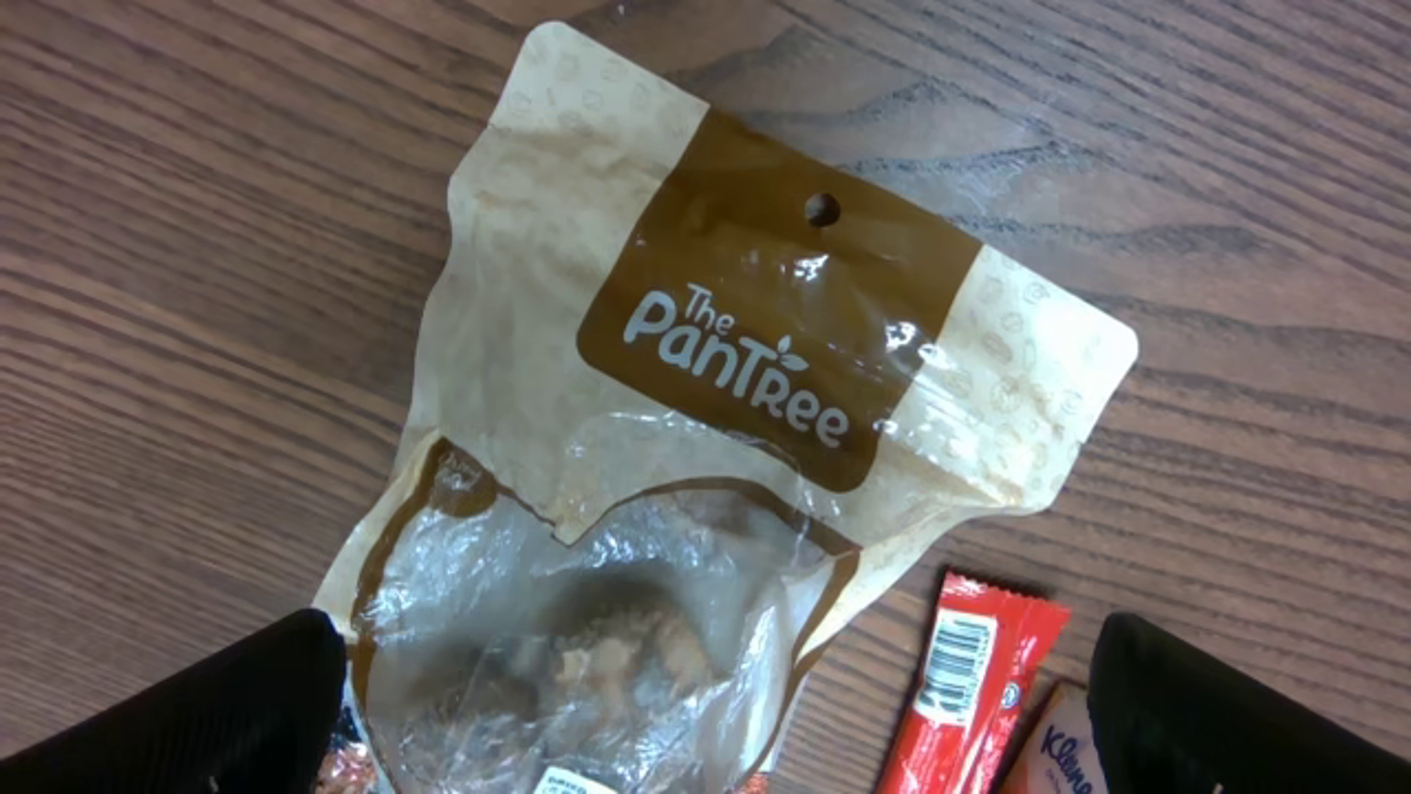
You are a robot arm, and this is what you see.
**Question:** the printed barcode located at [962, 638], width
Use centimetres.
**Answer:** Something like 1.5 cm.

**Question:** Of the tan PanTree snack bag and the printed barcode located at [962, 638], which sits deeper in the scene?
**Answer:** The printed barcode sits farther back.

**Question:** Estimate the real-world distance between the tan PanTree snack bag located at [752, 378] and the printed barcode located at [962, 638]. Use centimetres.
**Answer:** 9.6 cm or so.

